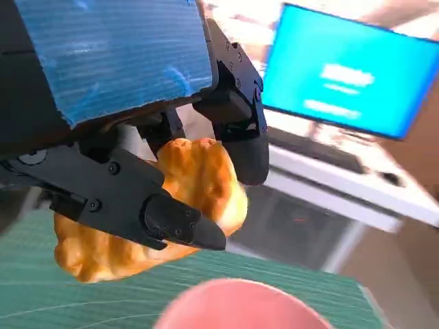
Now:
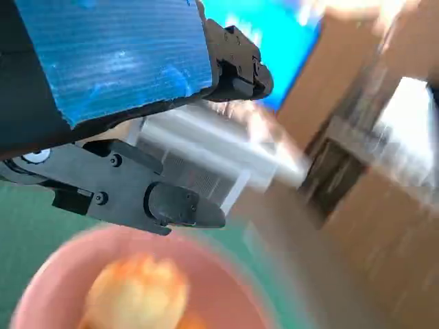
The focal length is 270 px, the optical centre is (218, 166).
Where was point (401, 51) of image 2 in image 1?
out of view
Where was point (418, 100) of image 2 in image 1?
out of view
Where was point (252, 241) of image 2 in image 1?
[366, 308]
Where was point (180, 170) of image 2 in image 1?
[286, 215]
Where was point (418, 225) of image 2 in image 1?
out of view
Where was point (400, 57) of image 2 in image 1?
out of view
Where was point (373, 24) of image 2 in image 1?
out of view
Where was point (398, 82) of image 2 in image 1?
out of view
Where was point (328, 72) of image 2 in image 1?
out of view
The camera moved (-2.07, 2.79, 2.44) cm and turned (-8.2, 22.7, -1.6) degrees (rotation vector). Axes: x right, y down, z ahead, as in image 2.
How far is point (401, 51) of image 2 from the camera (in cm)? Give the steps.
In image 1: out of view, so can't triangulate
Estimated depth ≈ 270.3 cm
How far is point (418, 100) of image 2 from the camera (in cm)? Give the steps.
In image 1: out of view, so can't triangulate
Estimated depth ≈ 246.5 cm
